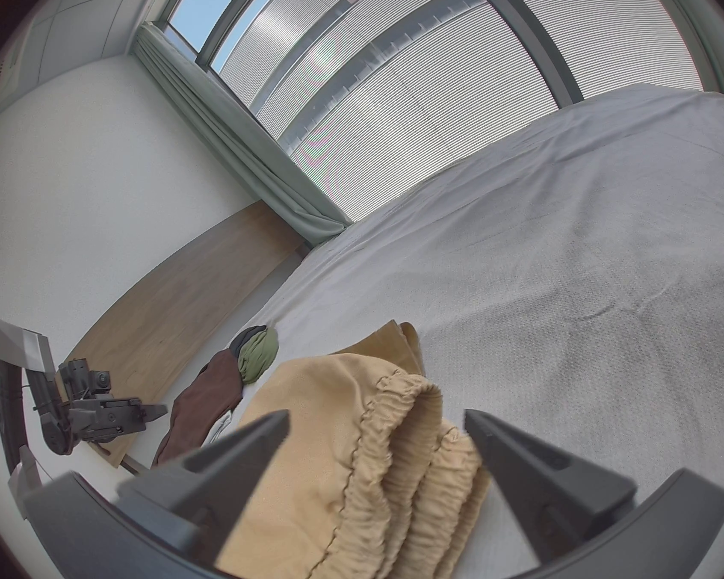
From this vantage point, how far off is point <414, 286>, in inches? Approximately 10.2 in.
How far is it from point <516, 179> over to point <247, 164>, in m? ~1.317 m
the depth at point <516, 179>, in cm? Roughly 29.4 cm.
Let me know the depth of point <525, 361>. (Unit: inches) Looks like 4.1 in.
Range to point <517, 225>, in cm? Somewhere near 20.8 cm.
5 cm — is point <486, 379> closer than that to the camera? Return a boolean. False
